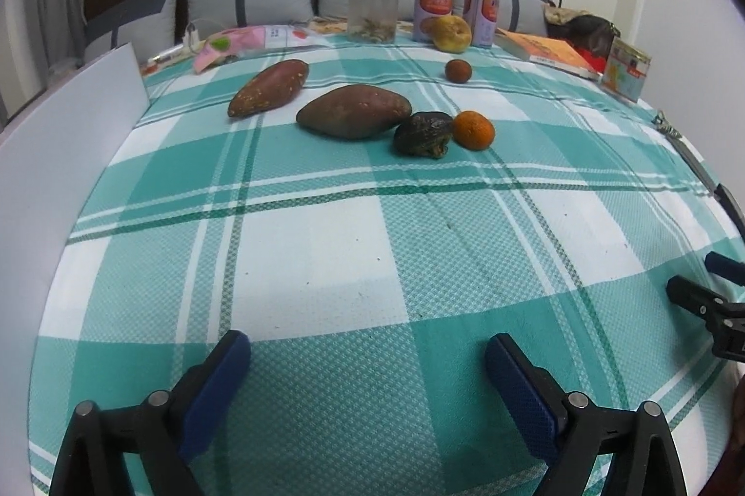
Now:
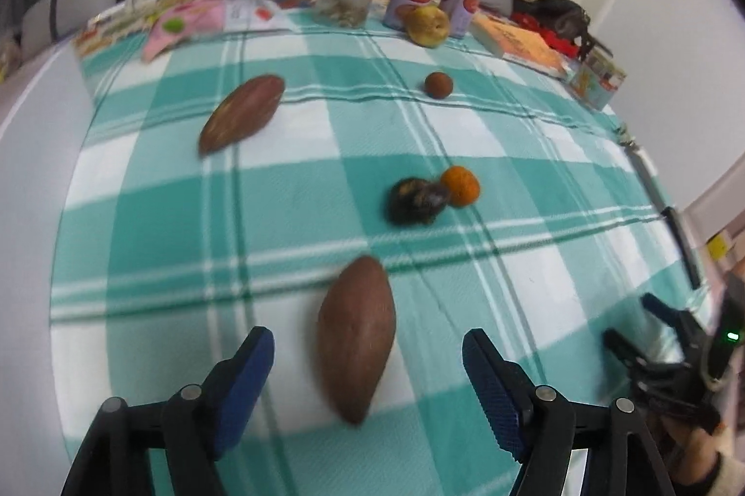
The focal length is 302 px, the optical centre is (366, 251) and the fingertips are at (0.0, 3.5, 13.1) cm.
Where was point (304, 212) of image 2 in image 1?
[313, 151]
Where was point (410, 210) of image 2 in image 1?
[408, 133]
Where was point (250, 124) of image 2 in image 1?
[274, 94]
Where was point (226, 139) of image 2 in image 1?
[252, 106]
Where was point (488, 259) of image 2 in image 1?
[510, 190]
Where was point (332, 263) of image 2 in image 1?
[332, 184]
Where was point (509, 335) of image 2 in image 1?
[542, 264]
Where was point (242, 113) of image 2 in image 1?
[267, 85]
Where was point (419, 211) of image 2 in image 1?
[417, 132]
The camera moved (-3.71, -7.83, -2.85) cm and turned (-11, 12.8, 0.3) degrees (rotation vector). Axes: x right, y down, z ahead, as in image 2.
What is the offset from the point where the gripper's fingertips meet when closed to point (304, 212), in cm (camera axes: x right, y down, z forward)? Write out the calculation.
Same point in image 1: (313, 151)
Lens distortion: small
Corrected for the turn = (313, 151) rotated by (11, -12.8, -0.3) degrees = (230, 71)
Shift in y = 71 − 212 = -141 px
Pixels from centre = 71 − 251 = -180 px
Depth = (focal length × move down − pixels from centre × move ahead) / shift = (302 × (-7.83) − (-180) × (-2.85)) / (-141) = (-2364.66 − 513) / (-141) = -2877.66 / (-141) = 20.4 cm
Right of the camera = (x − centre x) × depth / focal length = (304 − 366) × 20.4 / 302 = -4.2 cm
Down from the camera = (y − centre y) × depth / focal length = (212 − 251) × 20.4 / 302 = -2.6 cm
From the fingertips = (right, down, depth) − fingertips = (-4.2, -2.6, 20.4) − (0.0, 3.5, 13.1) = (-4.2, -6.1, 7.3) cm
Would closing now pinch that exact spot? no
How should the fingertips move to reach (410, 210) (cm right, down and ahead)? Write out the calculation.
Same point in image 1: (408, 133)
Lens distortion: small
Corrected for the turn = (408, 133) rotated by (11, -12.8, -0.3) degrees = (340, 61)
Shift in y = 61 − 210 = -149 px
Pixels from centre = 61 − 251 = -190 px
Depth = (focal length × move down − pixels from centre × move ahead) / shift = (302 × (-7.83) − (-190) × (-2.85)) / (-149) = (-2364.66 − 541.5) / (-149) = -2906.16 / (-149) = 19.5 cm
Right of the camera = (x − centre x) × depth / focal length = (410 − 366) × 19.5 / 302 = 2.8 cm
Down from the camera = (y − centre y) × depth / focal length = (210 − 251) × 19.5 / 302 = -2.6 cm
From the fingertips = (right, down, depth) − fingertips = (2.8, -2.6, 19.5) − (0.0, 3.5, 13.1) = (2.8, -6.1, 6.4) cm
Would closing now pinch that exact spot? no
